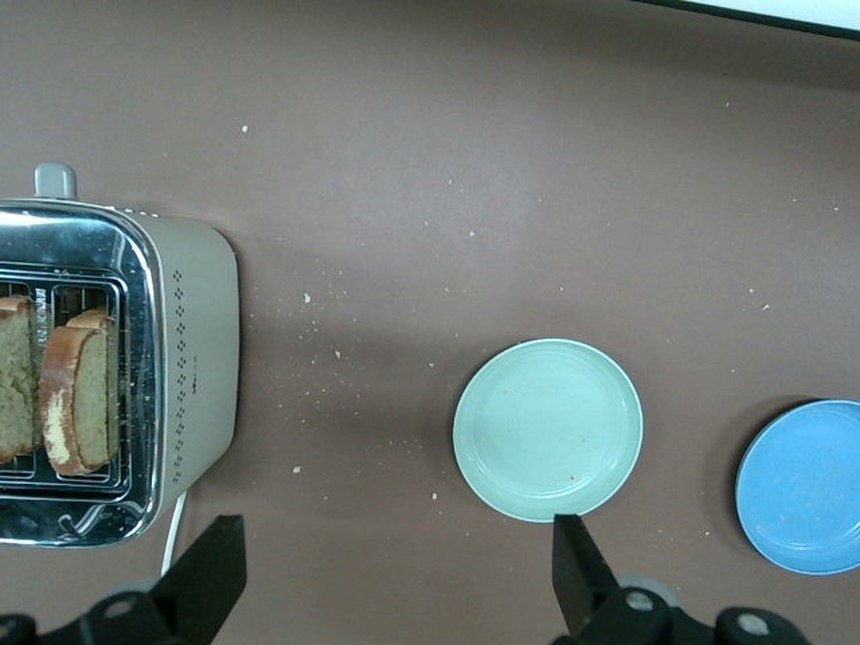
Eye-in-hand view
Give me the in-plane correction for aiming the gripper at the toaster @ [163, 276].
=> Left: 18.1 centimetres / up: 8.1 centimetres
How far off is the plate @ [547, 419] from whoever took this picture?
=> 55.8 centimetres
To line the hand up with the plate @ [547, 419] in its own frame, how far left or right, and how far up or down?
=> Right: 13.1 centimetres / down: 7.0 centimetres
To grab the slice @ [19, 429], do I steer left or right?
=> Left
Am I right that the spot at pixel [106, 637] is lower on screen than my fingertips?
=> Yes
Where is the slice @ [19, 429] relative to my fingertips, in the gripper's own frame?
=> Left: 26.8 centimetres / down: 2.1 centimetres / forward: 18.0 centimetres
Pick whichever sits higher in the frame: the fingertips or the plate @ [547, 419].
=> The plate @ [547, 419]
